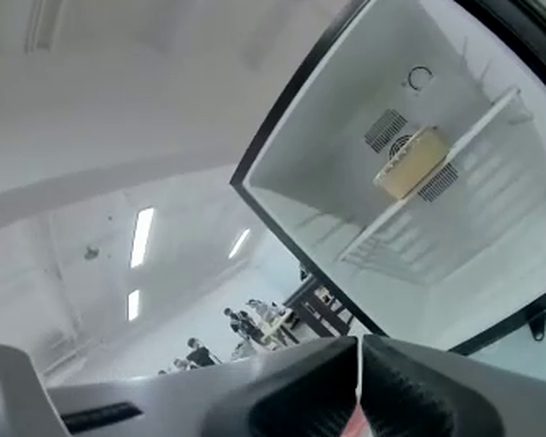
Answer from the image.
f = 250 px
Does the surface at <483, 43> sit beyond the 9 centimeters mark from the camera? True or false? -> True
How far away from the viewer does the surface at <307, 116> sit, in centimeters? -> Approx. 33.3 centimeters
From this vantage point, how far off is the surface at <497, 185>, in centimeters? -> Approx. 30.6 centimeters
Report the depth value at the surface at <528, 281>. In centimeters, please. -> Approx. 19.5 centimeters
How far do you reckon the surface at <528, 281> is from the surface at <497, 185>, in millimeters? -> Approx. 196 millimeters
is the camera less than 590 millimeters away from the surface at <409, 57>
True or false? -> True
